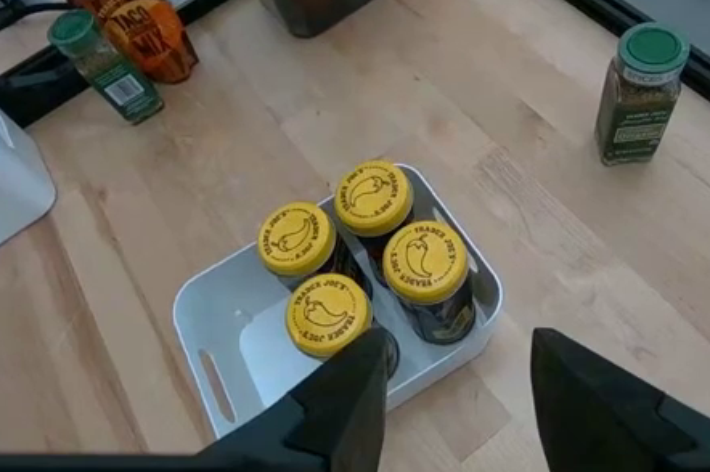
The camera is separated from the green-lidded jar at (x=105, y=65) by 0.480 metres.
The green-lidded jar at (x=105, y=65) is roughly 0.039 metres across.
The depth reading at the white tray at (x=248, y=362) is 0.409 metres.
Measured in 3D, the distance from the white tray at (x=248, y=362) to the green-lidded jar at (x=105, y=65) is 0.312 metres.
